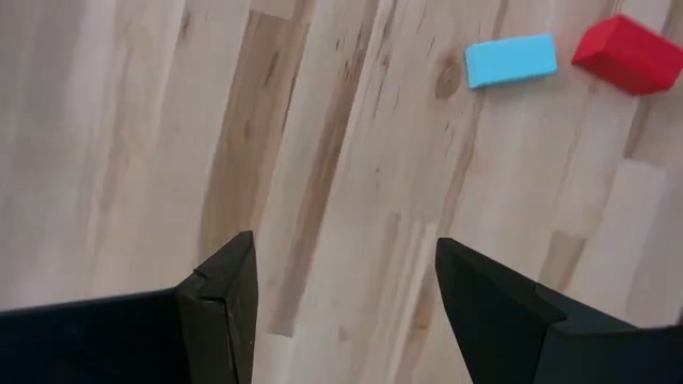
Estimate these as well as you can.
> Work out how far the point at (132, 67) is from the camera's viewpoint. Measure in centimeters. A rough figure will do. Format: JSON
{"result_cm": 24}
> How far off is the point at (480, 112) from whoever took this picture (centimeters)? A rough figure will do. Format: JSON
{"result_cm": 26}
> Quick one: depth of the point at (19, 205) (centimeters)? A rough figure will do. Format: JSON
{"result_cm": 24}
